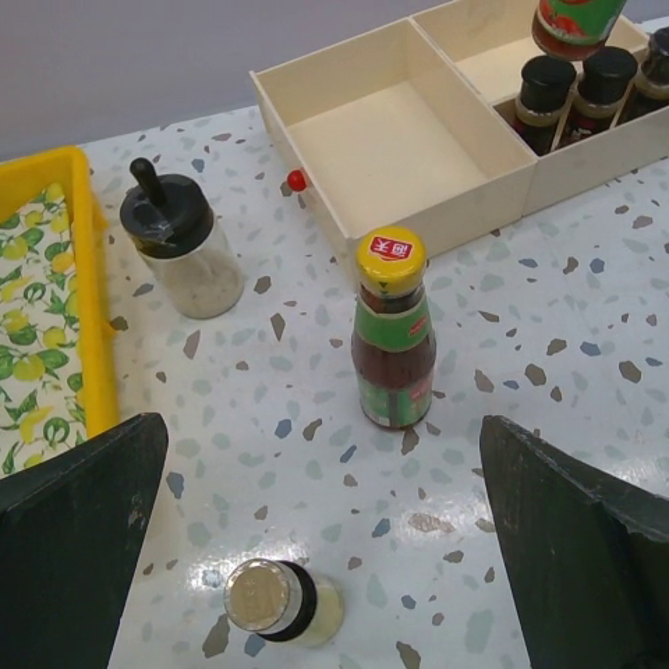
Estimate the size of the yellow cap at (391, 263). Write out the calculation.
True span ≈ 3.3 cm
Opposite edges: (391, 226), (391, 296)
Span in pixels = 296 − 226 = 70 px
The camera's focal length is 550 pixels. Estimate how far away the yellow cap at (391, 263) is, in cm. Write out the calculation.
Depth = focal length × true span / span in pixels = 550 × 3.3 / 70 = 25.9 cm
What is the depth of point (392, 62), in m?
0.555
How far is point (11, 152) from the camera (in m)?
0.623
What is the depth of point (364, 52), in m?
0.533
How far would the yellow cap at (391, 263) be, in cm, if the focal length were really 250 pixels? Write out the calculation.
Depth = focal length × true span / span in pixels = 250 × 3.3 / 70 = 11.8 cm
